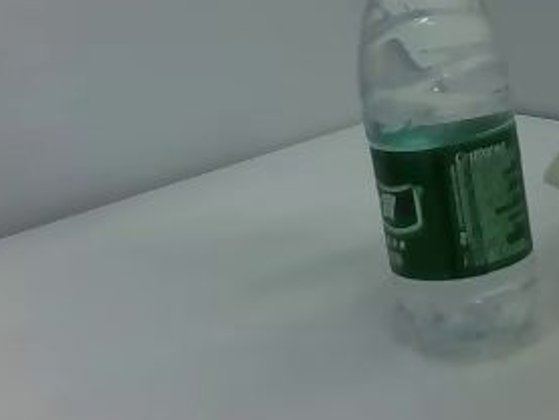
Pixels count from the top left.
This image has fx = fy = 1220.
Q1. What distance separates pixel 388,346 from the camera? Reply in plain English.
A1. In camera coordinates, pixel 388,346 has a depth of 52.1 centimetres.

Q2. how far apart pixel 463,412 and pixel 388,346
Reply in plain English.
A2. The Euclidean distance from pixel 463,412 to pixel 388,346 measures 7.8 centimetres.

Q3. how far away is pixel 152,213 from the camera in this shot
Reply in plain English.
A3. The image puts pixel 152,213 at a depth of 82.4 centimetres.

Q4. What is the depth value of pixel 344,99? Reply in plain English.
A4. The distance between the lens and pixel 344,99 is 93.8 centimetres.

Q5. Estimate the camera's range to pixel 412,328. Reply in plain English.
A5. Judging by eye, pixel 412,328 is 50.2 centimetres from the camera.

